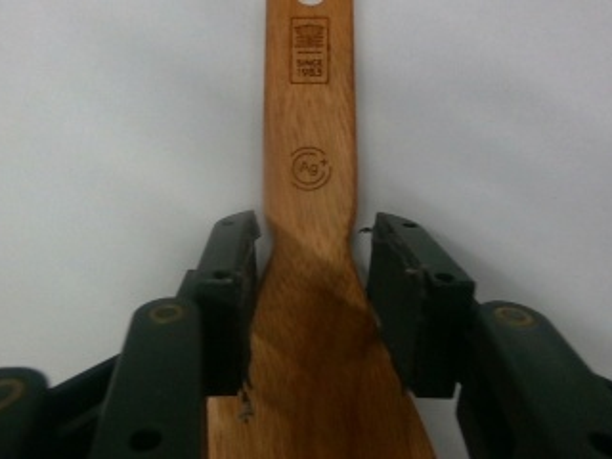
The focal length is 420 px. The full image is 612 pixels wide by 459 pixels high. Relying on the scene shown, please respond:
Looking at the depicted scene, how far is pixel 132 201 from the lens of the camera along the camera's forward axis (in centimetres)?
11.3

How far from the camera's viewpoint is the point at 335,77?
0.12 m

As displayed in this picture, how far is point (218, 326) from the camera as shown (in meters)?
0.07

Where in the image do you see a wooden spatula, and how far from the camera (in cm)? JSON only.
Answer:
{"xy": [310, 192], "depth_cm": 9.5}

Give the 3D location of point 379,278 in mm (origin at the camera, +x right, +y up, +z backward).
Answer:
(16, -10, -91)

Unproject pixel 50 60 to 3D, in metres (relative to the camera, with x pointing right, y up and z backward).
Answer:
(-0.076, 0.051, -0.118)

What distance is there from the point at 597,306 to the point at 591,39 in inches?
3.02

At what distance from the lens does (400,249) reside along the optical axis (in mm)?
84

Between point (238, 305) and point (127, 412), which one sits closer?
point (127, 412)

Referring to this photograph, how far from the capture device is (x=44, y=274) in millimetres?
109

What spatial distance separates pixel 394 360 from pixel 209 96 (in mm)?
86

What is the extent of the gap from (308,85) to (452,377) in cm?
8.1

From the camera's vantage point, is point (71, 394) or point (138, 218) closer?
point (71, 394)

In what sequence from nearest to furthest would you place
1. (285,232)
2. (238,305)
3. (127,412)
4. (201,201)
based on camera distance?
(127,412), (238,305), (285,232), (201,201)

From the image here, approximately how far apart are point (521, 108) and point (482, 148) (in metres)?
0.02

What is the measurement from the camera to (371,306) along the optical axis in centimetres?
9.3

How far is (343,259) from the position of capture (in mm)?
93

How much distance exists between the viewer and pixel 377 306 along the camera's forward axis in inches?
3.59
